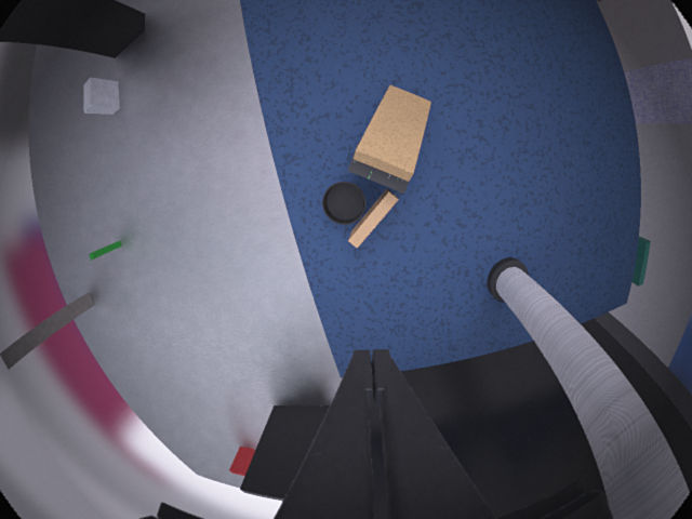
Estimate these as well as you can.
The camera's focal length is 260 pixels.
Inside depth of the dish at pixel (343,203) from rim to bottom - 2 cm
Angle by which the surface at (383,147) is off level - 43°
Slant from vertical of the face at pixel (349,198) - 90°
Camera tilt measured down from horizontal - 69°
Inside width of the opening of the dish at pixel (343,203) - 7 cm
